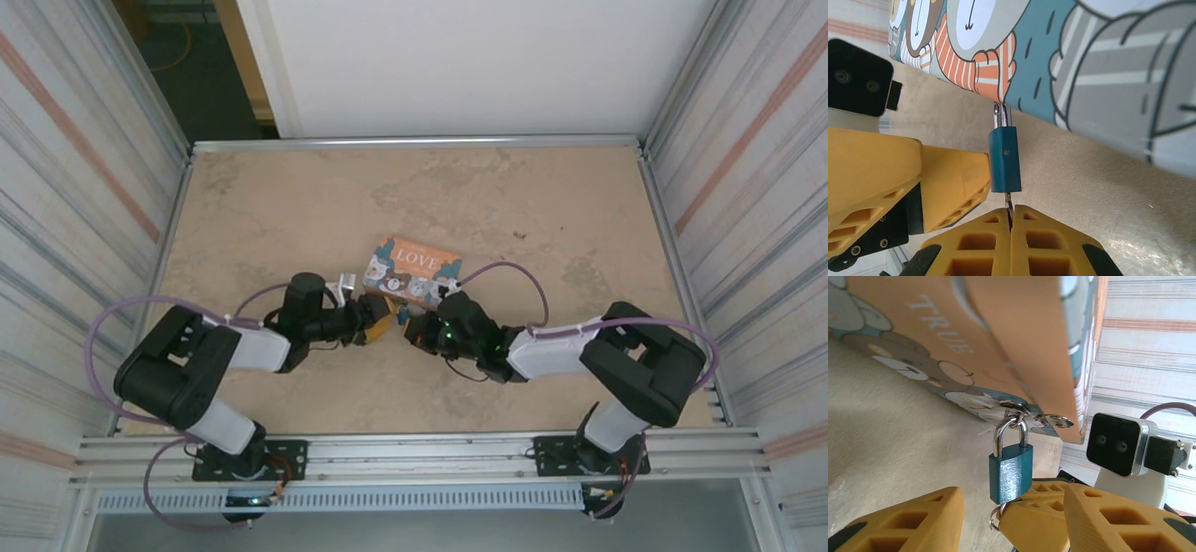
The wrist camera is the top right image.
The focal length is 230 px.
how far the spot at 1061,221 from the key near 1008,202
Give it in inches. 2.3 in.
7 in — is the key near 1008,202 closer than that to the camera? Yes.
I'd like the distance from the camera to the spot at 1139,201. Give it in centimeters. 9.9 cm.
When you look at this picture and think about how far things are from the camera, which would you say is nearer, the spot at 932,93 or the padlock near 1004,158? The padlock near 1004,158.
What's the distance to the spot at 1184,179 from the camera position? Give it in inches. 3.4 in.
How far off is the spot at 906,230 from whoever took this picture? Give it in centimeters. 14.9 cm.
